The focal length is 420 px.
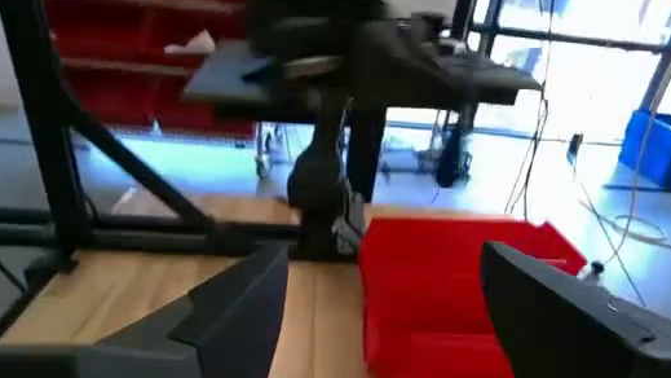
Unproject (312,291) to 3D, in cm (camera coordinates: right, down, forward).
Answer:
(-3.2, 14.3, 58.6)

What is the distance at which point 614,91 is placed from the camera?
3.454 m

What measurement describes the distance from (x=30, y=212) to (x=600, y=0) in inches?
151.51

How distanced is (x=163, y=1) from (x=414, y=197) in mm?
1646

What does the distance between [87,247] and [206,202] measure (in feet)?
0.659

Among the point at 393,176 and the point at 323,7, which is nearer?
the point at 323,7

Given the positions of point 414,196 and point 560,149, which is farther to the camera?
point 560,149

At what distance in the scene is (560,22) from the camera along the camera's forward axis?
10.455 ft

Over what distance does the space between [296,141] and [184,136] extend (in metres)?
0.665

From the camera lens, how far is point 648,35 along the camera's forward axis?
327.1 cm

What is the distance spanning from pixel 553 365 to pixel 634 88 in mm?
4298

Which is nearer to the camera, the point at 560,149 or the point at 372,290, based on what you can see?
the point at 372,290

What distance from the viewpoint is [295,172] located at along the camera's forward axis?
582 millimetres

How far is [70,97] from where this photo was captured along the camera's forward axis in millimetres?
522

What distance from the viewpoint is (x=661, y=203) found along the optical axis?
2.754 metres

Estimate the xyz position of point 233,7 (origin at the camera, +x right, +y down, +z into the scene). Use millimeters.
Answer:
(-478, -854, 1976)

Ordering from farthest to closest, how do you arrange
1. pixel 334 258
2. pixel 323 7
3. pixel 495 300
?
pixel 334 258
pixel 323 7
pixel 495 300

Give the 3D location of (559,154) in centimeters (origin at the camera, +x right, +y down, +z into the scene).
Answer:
(184.1, -28.2, 336.4)

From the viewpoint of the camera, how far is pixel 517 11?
3.122m

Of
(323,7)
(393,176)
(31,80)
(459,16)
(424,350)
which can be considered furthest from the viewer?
(393,176)

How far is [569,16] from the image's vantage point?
317.4 centimetres

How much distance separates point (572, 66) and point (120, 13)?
325.2cm

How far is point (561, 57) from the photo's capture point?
3.310m
